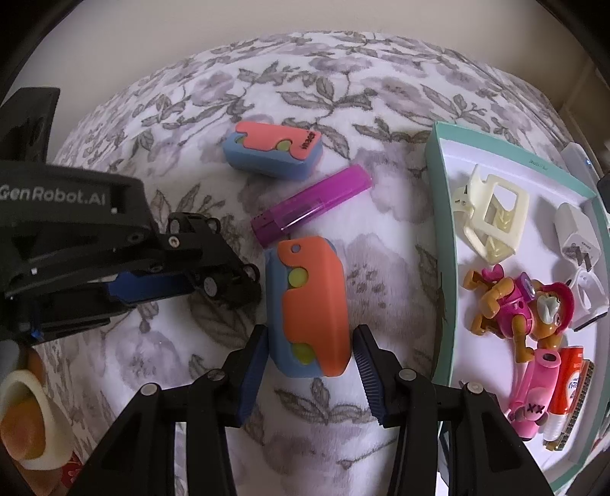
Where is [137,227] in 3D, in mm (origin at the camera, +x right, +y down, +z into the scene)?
(-58, -14, 63)

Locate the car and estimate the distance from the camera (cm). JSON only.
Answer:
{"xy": [224, 286], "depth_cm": 11.3}

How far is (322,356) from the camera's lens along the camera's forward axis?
104 millimetres

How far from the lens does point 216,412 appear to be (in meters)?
0.059

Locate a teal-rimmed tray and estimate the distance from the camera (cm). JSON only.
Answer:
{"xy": [438, 229], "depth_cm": 12.6}

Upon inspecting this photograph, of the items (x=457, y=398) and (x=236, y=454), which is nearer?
(x=457, y=398)

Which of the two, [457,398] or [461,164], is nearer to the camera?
[457,398]

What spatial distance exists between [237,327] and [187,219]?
0.231 feet

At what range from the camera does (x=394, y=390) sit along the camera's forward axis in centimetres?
7.0

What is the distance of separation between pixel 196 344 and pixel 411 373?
0.126m

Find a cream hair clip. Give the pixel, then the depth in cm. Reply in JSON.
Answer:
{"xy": [492, 216], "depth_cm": 12.7}

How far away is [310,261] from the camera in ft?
0.377

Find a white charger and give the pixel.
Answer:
[576,236]

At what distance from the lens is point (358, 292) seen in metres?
0.131

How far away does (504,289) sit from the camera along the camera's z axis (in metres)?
0.094

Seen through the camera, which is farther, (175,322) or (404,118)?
(404,118)

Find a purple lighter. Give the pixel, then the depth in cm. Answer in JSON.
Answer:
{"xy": [312, 202], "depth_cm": 13.6}

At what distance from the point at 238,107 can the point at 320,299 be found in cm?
20.7

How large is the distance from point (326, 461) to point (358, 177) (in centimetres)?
17.6

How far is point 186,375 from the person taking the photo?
0.129m

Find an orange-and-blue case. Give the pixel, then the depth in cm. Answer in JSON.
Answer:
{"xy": [309, 305], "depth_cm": 10.9}

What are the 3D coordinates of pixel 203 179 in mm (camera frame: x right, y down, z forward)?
(-86, -72, 167)

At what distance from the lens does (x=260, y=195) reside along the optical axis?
0.155 metres
